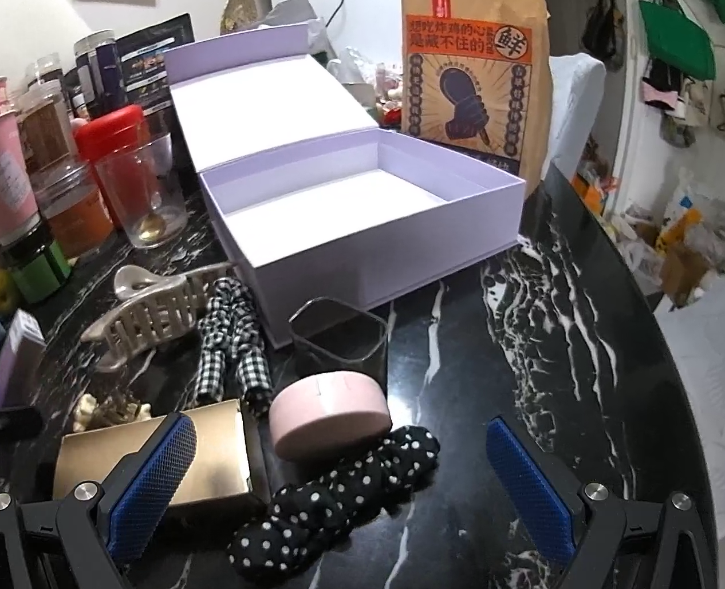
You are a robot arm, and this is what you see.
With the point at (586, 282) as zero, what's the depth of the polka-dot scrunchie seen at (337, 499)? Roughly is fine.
-13 cm.

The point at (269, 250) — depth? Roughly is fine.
29 cm.

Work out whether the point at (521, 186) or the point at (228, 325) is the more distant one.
The point at (521, 186).

